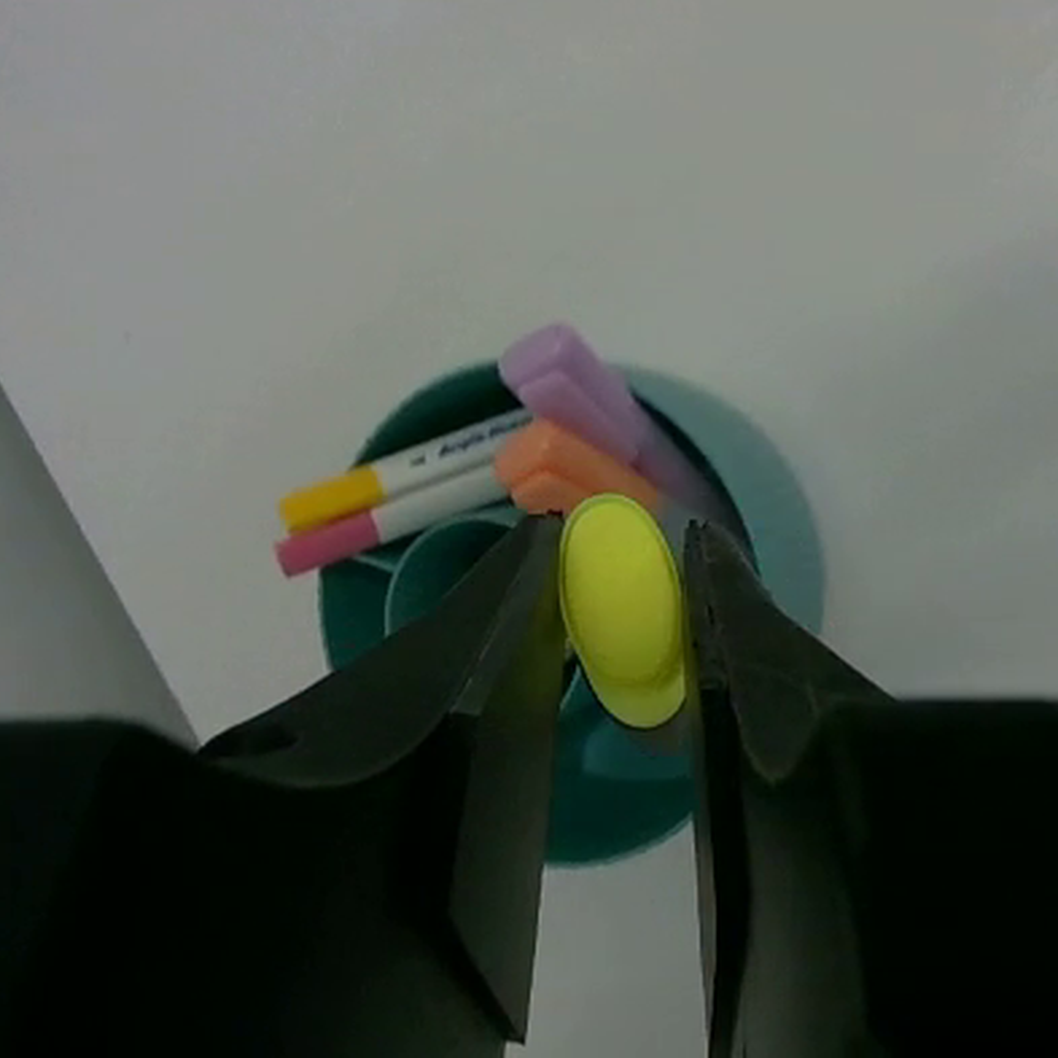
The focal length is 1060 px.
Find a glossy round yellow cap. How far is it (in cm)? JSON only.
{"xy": [623, 612], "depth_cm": 13.2}
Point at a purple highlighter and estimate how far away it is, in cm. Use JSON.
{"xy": [553, 370], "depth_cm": 26.6}
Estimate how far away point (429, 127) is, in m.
0.43
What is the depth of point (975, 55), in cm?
34.8
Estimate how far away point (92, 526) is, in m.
0.50
